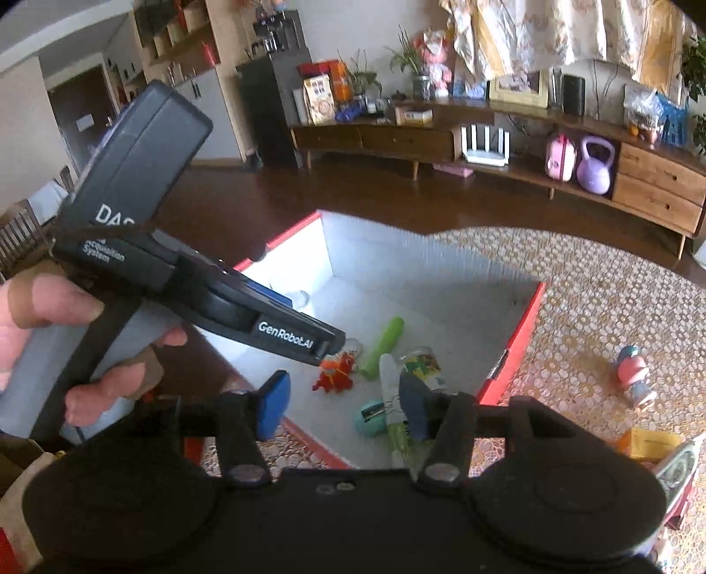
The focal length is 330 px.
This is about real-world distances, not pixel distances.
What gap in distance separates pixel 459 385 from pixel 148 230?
294 mm

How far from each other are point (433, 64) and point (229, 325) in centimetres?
192.8

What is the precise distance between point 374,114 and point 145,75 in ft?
10.348

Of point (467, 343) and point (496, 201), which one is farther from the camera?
point (496, 201)

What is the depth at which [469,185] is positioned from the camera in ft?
5.514

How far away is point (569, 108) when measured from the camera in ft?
3.756

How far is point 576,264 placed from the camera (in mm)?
404

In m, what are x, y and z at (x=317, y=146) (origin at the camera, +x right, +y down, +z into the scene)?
(-0.195, -1.042, 2.047)

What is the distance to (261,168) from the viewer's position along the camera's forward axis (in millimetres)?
2522

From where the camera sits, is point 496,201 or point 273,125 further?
point 273,125

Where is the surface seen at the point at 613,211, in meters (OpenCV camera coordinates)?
(1.429, -0.478, 1.281)

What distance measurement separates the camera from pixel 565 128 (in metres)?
1.161

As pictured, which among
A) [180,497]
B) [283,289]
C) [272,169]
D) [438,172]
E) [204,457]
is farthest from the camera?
[272,169]

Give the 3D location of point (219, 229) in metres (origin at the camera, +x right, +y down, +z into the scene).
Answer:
(-0.770, -0.436, 1.868)

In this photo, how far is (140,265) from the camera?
0.116 meters

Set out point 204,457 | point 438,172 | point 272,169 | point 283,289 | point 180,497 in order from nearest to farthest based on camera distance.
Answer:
point 180,497, point 204,457, point 283,289, point 438,172, point 272,169

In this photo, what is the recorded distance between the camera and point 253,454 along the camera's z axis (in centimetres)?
6.3

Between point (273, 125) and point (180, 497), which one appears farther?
point (273, 125)

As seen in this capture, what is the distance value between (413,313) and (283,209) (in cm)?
164.5

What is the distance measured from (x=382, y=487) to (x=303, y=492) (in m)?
0.015

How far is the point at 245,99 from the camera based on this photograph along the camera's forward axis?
212.8 cm

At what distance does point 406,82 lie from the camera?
1.676m

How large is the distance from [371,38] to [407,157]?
87.6 centimetres
